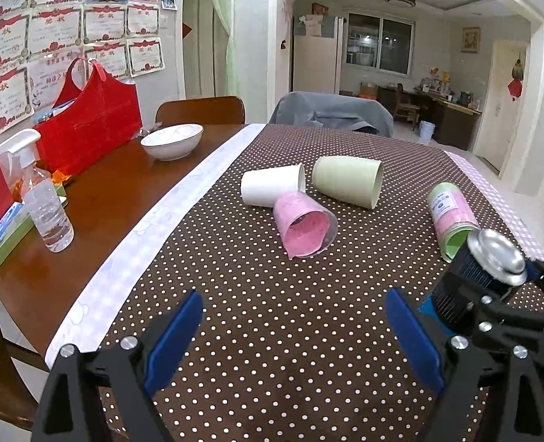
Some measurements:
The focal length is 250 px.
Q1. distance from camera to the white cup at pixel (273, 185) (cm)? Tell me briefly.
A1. It's about 34.2 centimeters away.

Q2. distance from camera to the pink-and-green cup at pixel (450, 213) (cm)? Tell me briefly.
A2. It's about 27.2 centimeters away.

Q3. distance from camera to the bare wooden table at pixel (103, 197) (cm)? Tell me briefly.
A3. It's about 44.1 centimeters away.

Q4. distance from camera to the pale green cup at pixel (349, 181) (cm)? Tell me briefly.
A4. It's about 35.4 centimeters away.

